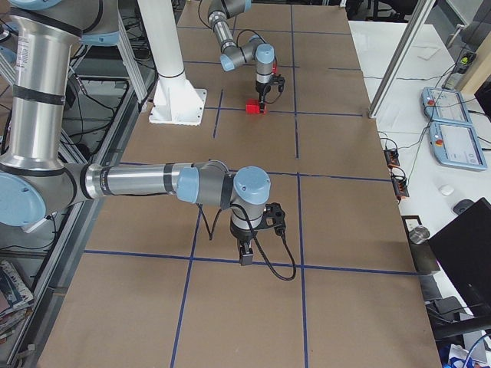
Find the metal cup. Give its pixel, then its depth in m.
(418, 234), 1.087 m
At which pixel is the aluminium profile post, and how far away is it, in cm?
(423, 11), 101.5 cm
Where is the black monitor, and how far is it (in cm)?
(463, 246), 85.5 cm
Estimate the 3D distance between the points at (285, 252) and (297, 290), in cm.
13.9
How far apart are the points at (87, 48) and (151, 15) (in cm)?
116.2
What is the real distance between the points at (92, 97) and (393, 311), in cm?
278.1
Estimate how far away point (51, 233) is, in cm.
186.3
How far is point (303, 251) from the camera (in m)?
1.038
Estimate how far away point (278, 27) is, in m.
1.966
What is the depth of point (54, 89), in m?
0.565
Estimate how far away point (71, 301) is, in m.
0.940
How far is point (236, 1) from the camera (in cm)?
143.4
